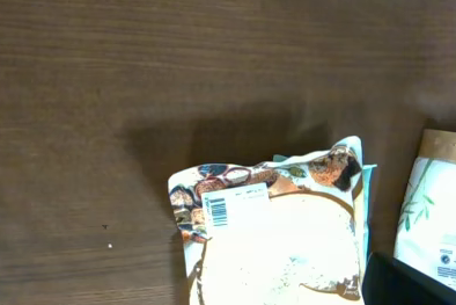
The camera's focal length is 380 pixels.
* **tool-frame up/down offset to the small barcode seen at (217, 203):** down: 0.089 metres
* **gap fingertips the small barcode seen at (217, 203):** 0.185 metres
